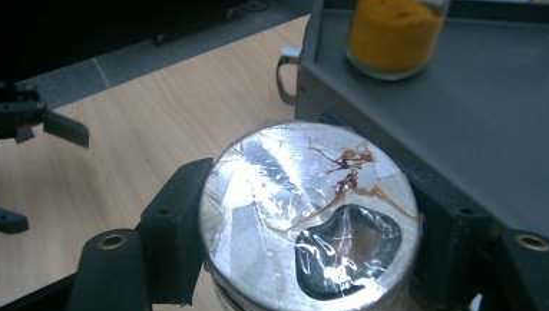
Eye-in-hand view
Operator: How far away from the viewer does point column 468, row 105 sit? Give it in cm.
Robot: 23.2 cm
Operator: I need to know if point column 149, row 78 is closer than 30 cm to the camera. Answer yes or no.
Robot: no
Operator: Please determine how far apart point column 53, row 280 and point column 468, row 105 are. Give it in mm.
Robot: 373 mm
